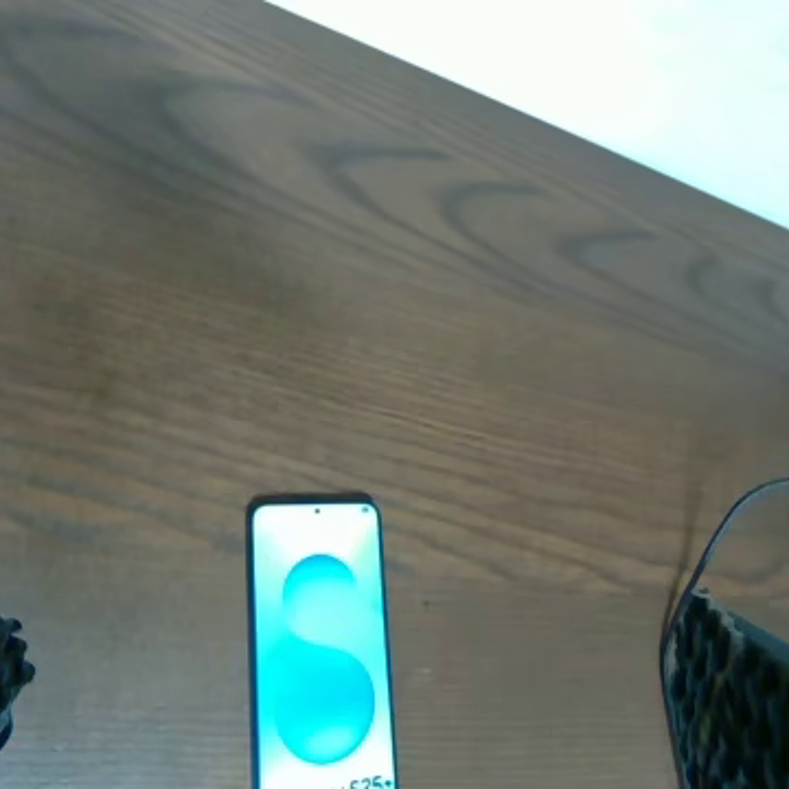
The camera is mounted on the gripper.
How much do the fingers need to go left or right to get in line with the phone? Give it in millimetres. Should be 19 mm to the left.
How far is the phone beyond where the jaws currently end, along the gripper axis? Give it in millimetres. About 216 mm.
